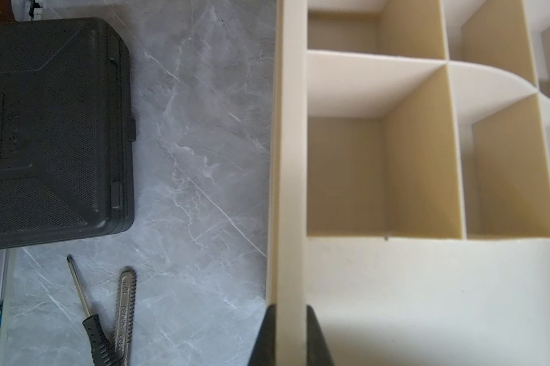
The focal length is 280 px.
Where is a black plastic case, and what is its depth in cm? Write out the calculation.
Location: (31, 83)
Endpoints: (11, 23), (26, 245)
Span in the image = sqrt((26 - 11)^2 + (245 - 23)^2) = 223 px
Real span ≈ 22.7 cm
Distance = focal length * real span / span in the image = 280 * 22.7 / 223 = 28.5 cm
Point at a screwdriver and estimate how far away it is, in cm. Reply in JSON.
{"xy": [103, 353], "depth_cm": 29.6}
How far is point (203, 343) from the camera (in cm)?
32.3
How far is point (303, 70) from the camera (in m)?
0.089
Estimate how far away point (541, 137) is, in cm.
13.5
